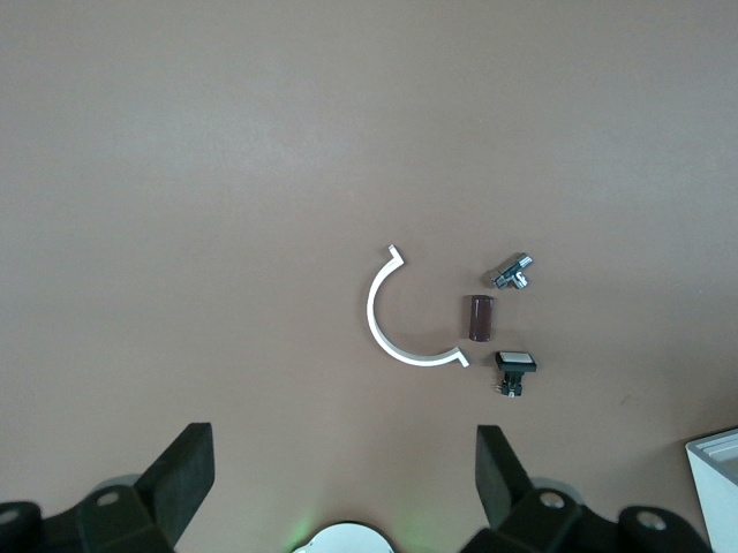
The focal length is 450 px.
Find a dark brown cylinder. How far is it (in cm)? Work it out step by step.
Position in the image: (480, 325)
Edge pixels: (479, 341), (482, 295)
Span in pixels = √((482 - 479)² + (341 - 295)²) = 46 px
Real span ≈ 6.4 cm
Depth = focal length × real span / span in pixels = 450 × 6.4 / 46 = 62.6 cm
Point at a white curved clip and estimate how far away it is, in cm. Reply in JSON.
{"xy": [454, 354], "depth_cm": 63.0}
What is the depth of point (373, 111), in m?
0.598
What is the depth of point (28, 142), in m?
0.621
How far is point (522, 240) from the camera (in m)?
0.620
